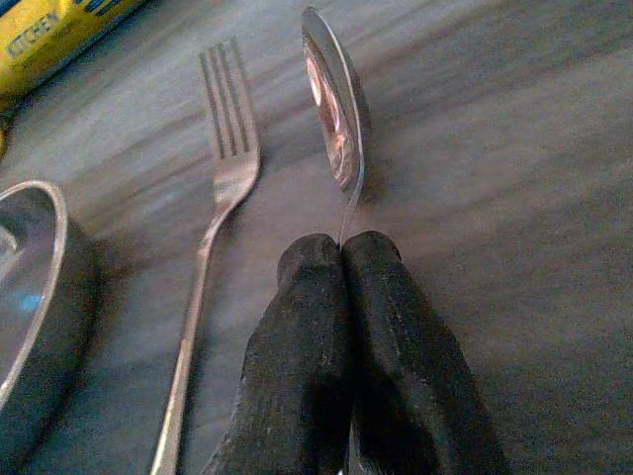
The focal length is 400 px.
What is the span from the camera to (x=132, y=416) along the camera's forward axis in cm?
11.7

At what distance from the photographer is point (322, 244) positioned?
0.09m

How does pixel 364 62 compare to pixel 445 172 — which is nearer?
pixel 445 172

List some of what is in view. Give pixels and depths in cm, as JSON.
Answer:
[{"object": "spoon", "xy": [333, 110], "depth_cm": 12.5}, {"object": "fork", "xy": [220, 203], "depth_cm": 14.2}]

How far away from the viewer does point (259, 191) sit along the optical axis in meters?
0.13

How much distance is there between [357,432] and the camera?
0.07 m

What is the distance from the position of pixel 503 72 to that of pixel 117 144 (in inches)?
7.46

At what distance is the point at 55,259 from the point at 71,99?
208 mm

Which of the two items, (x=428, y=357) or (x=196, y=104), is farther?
(x=196, y=104)

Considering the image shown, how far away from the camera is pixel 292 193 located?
0.13m

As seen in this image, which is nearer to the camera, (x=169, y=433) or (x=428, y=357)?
(x=428, y=357)

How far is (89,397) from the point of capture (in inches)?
5.12

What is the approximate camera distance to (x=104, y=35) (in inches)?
12.60

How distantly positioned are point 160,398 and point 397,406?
0.08 meters

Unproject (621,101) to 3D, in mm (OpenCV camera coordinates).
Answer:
(66, -28, 85)

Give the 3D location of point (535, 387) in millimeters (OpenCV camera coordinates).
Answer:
(39, 28, 69)

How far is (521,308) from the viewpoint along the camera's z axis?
7.6 cm

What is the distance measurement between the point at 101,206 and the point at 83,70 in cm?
18.8
